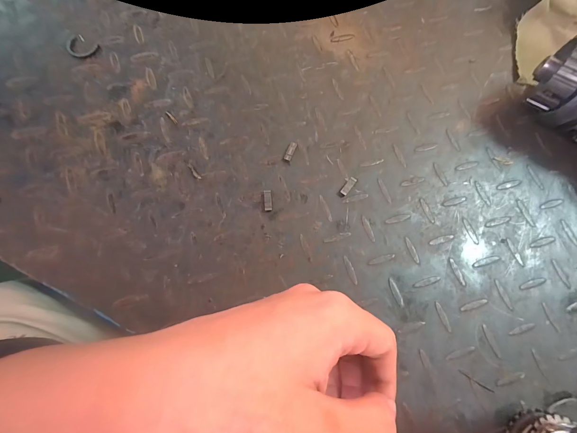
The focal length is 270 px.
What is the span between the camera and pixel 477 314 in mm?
216

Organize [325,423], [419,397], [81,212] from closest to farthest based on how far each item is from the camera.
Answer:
[325,423] < [419,397] < [81,212]

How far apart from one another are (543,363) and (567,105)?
206 mm

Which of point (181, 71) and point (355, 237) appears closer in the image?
point (355, 237)

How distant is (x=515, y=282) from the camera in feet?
0.736

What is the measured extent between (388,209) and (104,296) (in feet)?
0.771

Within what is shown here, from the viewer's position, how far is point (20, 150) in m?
0.237

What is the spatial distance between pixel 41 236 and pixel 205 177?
0.133 meters

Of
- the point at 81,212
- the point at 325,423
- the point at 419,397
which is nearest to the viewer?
the point at 325,423

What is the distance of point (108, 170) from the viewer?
232mm

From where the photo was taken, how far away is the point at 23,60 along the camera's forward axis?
0.262 m

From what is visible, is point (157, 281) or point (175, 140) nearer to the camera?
point (157, 281)

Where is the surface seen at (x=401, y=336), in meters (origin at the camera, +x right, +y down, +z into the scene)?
(0.086, 0.091, 0.209)

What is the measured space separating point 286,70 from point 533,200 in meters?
0.257

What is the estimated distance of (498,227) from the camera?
0.776ft

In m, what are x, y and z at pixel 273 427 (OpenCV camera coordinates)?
(-0.005, 0.068, 0.089)

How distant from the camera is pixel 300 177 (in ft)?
0.789

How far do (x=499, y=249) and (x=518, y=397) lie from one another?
0.357 feet

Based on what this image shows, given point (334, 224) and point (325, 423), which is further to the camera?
point (334, 224)

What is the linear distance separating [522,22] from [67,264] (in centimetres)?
48.7

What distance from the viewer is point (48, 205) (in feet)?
0.730

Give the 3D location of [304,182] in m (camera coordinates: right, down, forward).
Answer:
(0.014, -0.030, 0.239)

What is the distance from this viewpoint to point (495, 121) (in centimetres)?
26.7
